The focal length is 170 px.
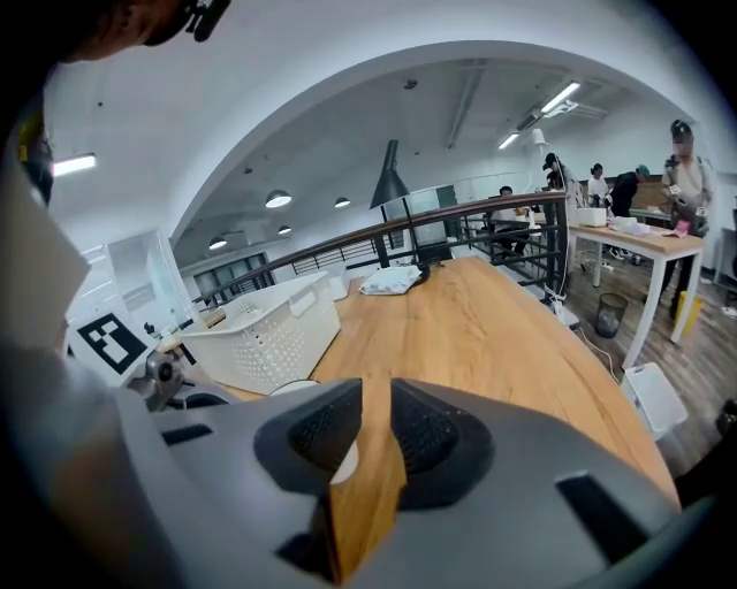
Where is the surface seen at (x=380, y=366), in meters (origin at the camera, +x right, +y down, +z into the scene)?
(0.007, 0.118, 0.265)

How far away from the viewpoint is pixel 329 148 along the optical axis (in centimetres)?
336.0

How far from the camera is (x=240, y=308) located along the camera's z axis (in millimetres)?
453

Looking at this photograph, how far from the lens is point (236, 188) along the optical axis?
3.162m

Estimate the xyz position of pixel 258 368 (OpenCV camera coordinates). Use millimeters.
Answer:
(-171, 111, 211)

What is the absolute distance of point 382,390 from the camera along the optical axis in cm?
22.0

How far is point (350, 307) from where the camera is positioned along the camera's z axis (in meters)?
0.530

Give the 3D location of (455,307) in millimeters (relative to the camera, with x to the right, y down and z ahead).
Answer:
(175, 33, 362)

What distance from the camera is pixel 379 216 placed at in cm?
606.2

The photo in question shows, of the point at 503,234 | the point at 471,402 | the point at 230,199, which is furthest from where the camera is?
the point at 230,199

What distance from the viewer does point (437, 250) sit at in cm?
109.7

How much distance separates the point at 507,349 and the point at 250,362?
0.375 metres

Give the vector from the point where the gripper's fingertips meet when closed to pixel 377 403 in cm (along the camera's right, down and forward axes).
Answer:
(0.8, 9.1, 9.6)

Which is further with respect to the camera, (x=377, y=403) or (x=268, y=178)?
(x=268, y=178)

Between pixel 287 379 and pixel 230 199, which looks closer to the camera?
pixel 287 379

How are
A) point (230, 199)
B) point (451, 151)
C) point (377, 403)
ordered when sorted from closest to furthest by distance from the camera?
point (377, 403) → point (230, 199) → point (451, 151)

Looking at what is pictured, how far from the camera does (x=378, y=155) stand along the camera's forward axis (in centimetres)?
427.5

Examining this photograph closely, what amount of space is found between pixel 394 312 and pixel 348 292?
29.9 cm

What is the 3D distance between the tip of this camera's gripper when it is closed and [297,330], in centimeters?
19.9

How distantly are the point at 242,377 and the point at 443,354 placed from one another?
34.6 centimetres

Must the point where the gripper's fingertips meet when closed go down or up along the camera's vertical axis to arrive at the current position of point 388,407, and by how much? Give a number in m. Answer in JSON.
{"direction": "down", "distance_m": 0.090}

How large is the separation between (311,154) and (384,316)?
4.712 meters

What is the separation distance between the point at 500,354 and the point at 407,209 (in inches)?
21.94

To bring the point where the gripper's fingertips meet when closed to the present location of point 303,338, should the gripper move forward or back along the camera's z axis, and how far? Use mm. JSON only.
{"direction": "forward", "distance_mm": 168}

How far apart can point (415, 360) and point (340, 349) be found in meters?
0.158

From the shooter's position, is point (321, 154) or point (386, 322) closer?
point (386, 322)

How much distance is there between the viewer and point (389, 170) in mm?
504
